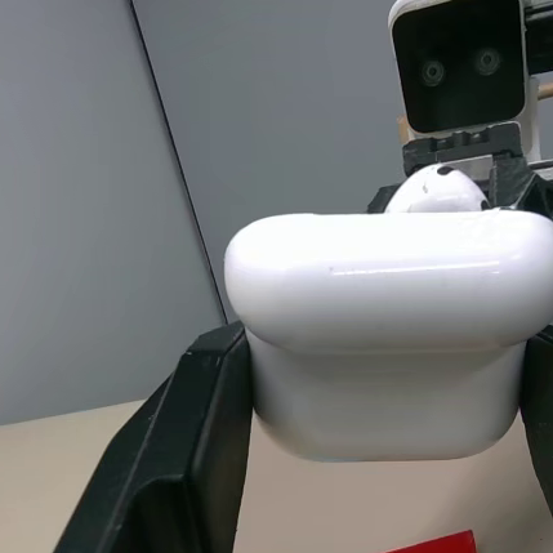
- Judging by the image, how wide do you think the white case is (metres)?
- Around 0.05 meters
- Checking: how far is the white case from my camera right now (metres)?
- Around 0.07 meters
